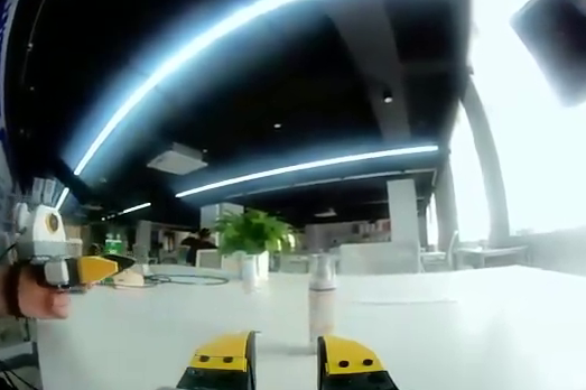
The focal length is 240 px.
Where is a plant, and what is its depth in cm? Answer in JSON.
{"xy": [253, 232], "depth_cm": 96.1}
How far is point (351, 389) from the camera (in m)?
0.065
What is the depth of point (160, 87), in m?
2.189
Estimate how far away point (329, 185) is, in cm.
507.3
